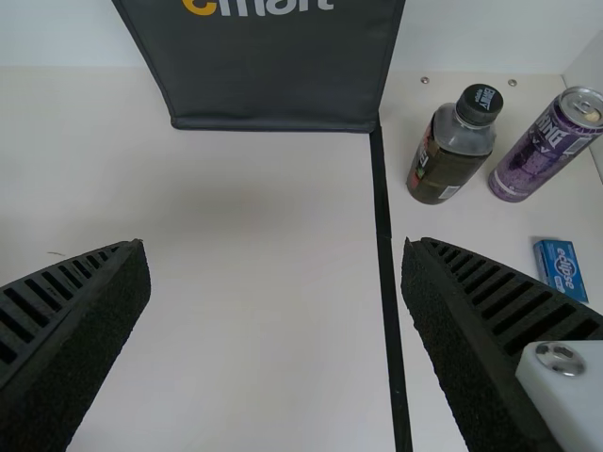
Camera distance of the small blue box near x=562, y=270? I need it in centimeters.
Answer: 43.6 centimeters
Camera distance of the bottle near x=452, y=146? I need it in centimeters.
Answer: 38.6 centimeters
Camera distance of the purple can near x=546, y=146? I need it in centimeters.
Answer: 39.9 centimeters
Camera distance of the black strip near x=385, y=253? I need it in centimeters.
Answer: 46.4 centimeters
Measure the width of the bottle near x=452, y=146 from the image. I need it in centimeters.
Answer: 6.9 centimeters
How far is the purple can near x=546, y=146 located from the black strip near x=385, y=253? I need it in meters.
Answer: 0.212 meters
